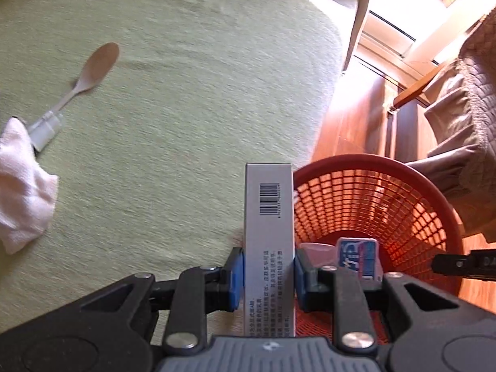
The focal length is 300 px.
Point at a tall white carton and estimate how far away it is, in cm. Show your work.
Pixel: (269, 232)
Edge pixels: (242, 250), (294, 249)
Size in pixels = √((294 - 242)² + (250 - 249)²) = 52 px
Actual size ≈ 2.3 cm
Distance from the camera = focal length · actual size / size in pixels = 300 · 2.3 / 52 = 13.3 cm
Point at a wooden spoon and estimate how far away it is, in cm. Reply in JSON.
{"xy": [93, 69], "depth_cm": 26.0}
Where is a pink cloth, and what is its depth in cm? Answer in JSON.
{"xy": [15, 188], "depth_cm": 17.5}
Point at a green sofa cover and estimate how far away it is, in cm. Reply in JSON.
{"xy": [182, 95], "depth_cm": 31.2}
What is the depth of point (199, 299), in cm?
8.0
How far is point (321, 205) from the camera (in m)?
0.32
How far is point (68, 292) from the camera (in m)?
0.21
